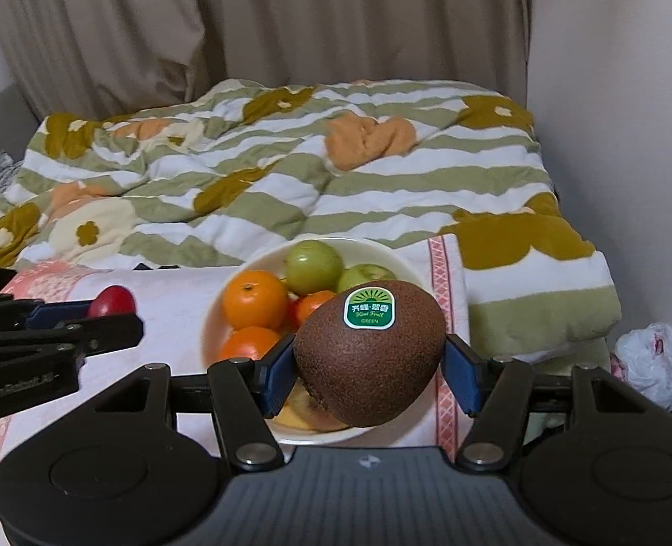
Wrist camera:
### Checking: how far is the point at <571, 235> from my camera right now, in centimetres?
46.5 centimetres.

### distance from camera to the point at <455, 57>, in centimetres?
121.0 centimetres.

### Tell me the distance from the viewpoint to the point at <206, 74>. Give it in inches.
50.5 inches.

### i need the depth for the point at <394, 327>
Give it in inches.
4.9 inches.

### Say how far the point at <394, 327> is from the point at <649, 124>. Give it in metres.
0.719 metres.

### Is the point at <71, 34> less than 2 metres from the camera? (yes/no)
Yes.

